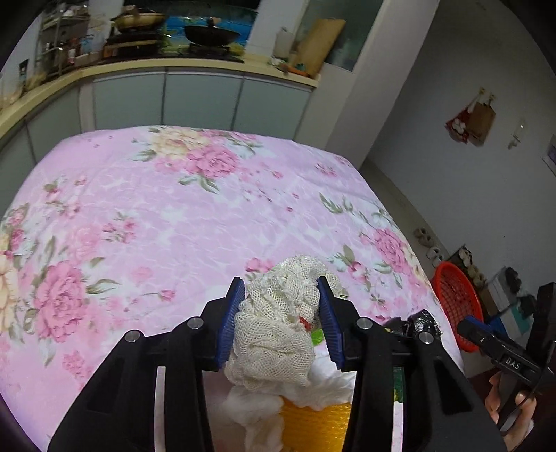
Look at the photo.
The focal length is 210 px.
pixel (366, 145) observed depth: 40.5 in
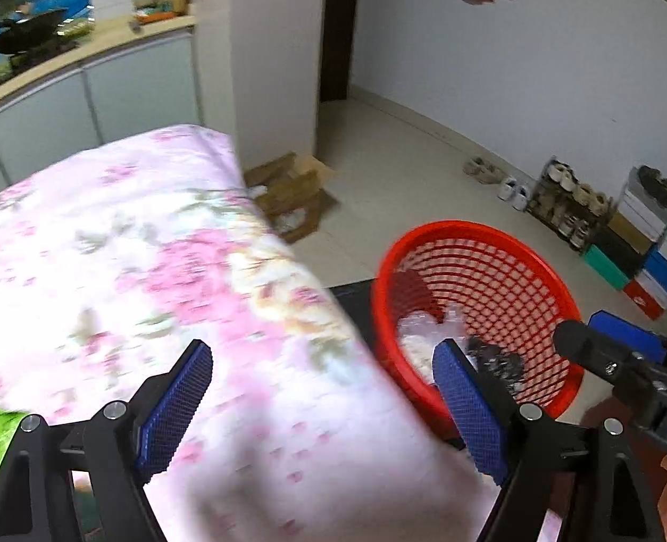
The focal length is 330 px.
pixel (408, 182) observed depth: 59.5 in
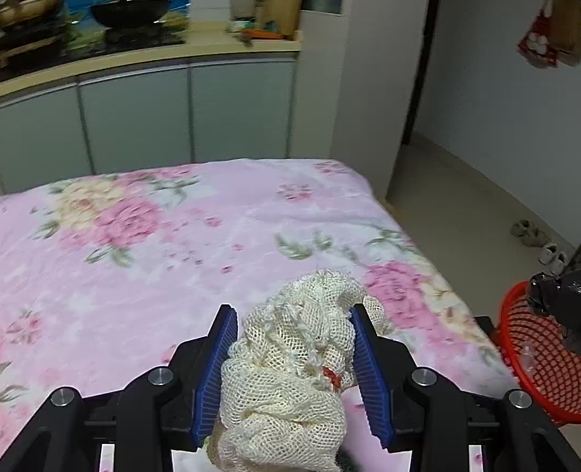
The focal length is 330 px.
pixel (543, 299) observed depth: 5.3 in
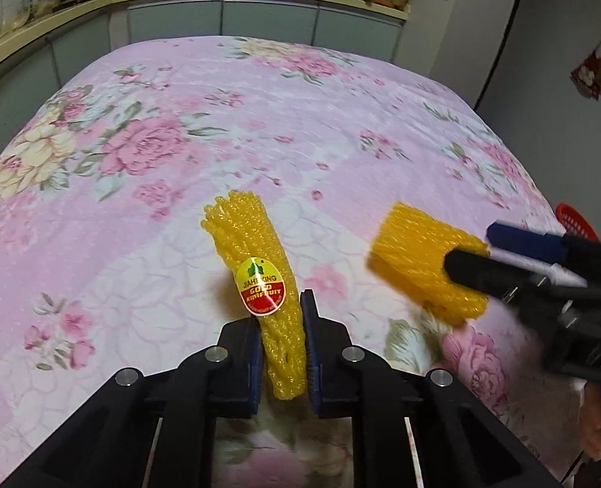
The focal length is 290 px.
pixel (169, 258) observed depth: 5.7 in
